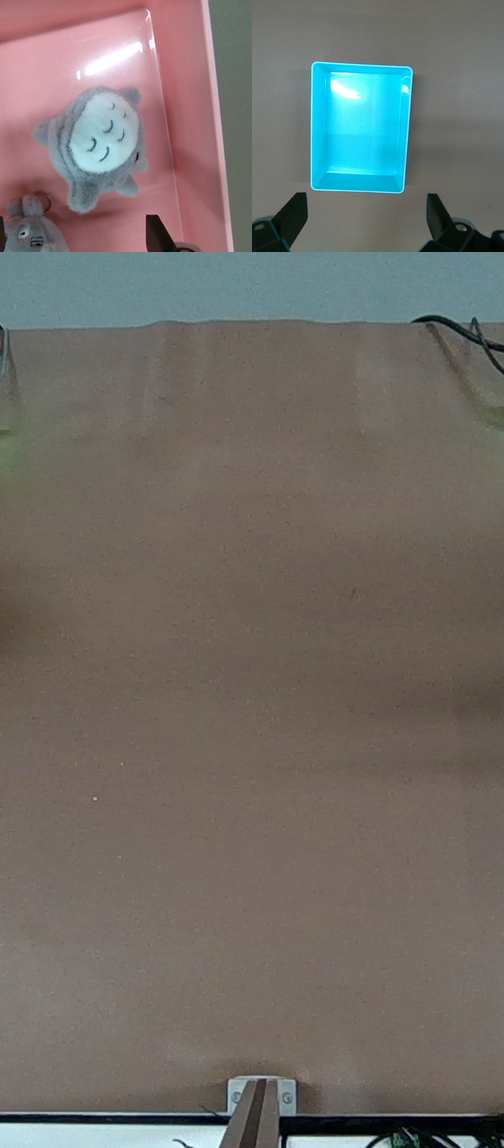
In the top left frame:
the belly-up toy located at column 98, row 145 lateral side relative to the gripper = right
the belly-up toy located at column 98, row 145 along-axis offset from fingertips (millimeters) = 21
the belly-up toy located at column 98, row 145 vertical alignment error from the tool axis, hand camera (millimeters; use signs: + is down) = -48
